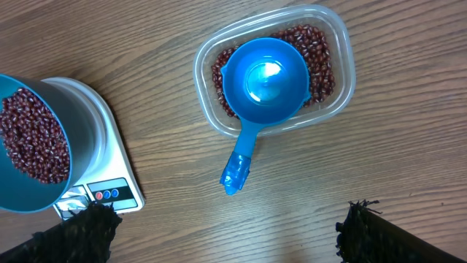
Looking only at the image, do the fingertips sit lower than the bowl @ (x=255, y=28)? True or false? True
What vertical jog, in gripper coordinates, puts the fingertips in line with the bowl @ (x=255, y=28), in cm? Up by 6.6 centimeters
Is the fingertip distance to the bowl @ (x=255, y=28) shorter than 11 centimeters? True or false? False
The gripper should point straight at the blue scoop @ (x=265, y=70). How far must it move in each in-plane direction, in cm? Right by 3.6 centimeters, up by 2.3 centimeters
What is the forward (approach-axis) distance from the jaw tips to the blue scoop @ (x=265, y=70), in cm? 19.3 centimeters
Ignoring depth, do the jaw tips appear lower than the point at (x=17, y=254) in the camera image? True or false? False
